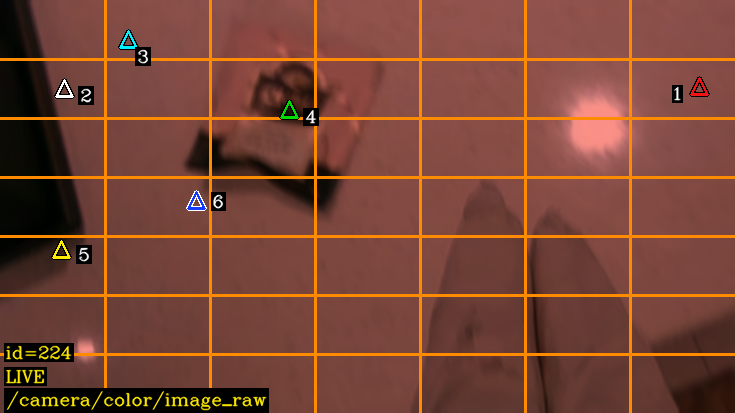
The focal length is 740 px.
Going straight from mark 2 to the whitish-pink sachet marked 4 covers 15.8 centimetres.
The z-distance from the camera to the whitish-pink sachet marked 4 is 43.0 centimetres.
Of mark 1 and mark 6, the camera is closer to mark 1.
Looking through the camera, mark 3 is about 48.9 centimetres away.
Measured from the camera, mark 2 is 49.7 centimetres away.
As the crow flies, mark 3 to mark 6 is 11.8 centimetres.
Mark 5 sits 46.8 centimetres from the camera.
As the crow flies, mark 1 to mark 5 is 36.9 centimetres.
